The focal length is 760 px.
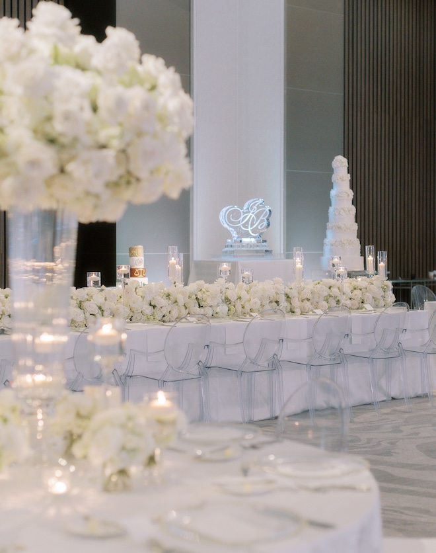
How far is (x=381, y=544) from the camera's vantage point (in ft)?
5.95

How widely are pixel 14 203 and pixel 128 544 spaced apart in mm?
842

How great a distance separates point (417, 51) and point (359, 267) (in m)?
5.02

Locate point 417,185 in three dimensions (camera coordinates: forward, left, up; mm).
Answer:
(14305, -3750, 1705)

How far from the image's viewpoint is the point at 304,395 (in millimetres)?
2549

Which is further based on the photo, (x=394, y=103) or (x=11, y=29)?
(x=394, y=103)

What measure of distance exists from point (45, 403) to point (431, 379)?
6004 millimetres

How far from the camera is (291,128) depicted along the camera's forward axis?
12.9 metres

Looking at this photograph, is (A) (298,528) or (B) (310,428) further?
(B) (310,428)

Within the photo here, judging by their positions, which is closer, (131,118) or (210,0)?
(131,118)

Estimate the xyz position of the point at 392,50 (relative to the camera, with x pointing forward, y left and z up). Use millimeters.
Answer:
(13891, -3184, 4111)

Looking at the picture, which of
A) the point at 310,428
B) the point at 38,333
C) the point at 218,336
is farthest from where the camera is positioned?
the point at 218,336

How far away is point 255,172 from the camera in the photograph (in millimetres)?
12547

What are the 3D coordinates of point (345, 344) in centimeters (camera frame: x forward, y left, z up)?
(675, -113, -61)

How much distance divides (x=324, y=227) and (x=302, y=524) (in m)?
11.8

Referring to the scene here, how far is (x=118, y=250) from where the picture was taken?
10.9m

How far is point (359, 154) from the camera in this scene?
13.5 m

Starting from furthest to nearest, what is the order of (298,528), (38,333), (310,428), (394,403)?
(394,403) → (310,428) → (38,333) → (298,528)

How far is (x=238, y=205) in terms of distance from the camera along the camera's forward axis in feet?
40.7

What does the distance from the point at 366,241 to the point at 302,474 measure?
1193 cm

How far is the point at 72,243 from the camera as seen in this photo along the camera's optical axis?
2.07 metres

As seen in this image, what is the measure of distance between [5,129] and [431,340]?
19.4 ft

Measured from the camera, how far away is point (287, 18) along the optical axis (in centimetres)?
1278
